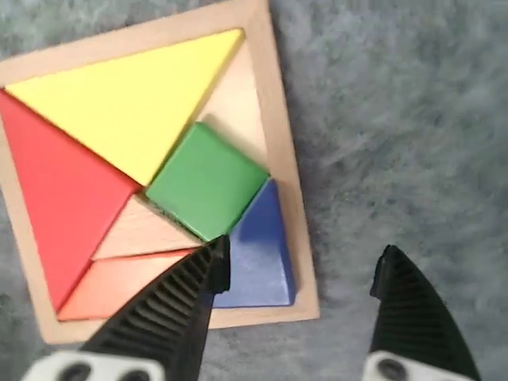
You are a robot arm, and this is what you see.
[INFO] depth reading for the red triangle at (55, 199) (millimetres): 145
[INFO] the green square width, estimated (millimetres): 35
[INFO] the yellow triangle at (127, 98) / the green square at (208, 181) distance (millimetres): 43
